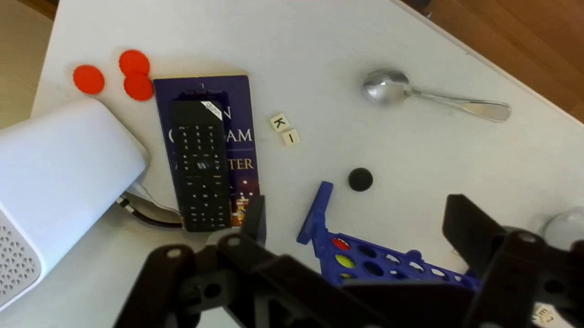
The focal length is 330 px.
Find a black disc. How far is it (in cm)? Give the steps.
Position in the image: (360, 179)
Edges: (348, 179), (372, 179)
Size in pixels = 372 - 348 = 24 px
Physical size: about 3.2 cm
Distance from the camera = focal length * physical size / size in pixels = 330 * 3.2 / 24 = 44.0 cm
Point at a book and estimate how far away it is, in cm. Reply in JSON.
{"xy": [240, 137], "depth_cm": 38.8}
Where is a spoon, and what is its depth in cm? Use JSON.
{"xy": [437, 98], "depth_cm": 39.8}
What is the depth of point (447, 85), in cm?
39.6
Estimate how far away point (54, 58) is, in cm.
37.7
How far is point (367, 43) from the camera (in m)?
0.376
